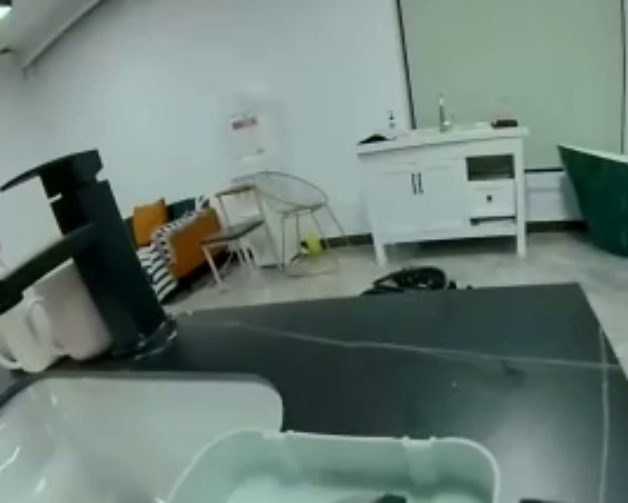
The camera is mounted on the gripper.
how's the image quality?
Soft and a bit blurry, low-res

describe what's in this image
A dark countertop with a pale green bin, a glossy white basin or tray and some light mugs by a black stand, with a white sink cabinet, chairs, an orange sofa and part of a dark green tub across the room.

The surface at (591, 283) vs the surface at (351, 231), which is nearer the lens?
the surface at (591, 283)

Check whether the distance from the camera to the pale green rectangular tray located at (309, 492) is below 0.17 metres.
yes

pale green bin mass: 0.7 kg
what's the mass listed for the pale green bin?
The pale green bin's mass is listed as 0.7 kg.

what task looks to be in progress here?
Not clear from this one frame, but the camera is over a countertop with a bin and a white basin or tray, so maybe handling or tidying items there.

